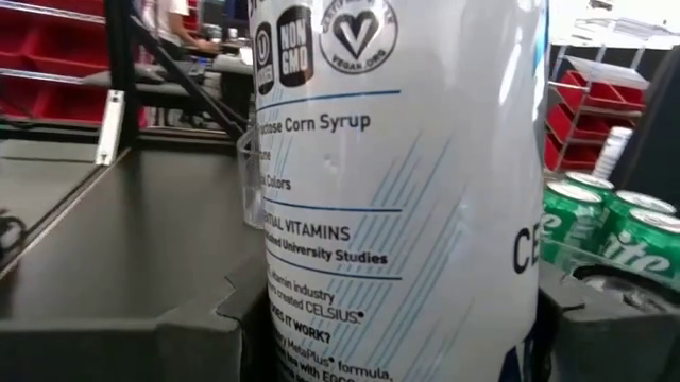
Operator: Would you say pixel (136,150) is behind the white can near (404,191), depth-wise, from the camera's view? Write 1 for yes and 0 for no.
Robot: 1
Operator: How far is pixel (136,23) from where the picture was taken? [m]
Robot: About 0.605m
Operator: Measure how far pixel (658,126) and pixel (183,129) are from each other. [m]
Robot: About 1.535m
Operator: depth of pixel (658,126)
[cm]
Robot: About 121.3cm
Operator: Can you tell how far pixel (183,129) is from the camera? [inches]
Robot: About 31.1in
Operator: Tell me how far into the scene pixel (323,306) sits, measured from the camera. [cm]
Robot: About 6.1cm
